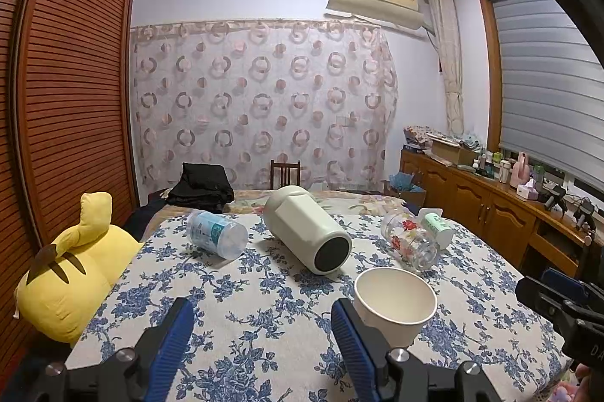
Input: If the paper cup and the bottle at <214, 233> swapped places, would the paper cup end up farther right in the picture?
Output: No
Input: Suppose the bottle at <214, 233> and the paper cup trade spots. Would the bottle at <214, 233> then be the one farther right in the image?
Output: Yes
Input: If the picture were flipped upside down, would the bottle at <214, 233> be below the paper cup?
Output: Yes
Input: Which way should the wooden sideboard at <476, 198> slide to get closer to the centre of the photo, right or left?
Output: Left
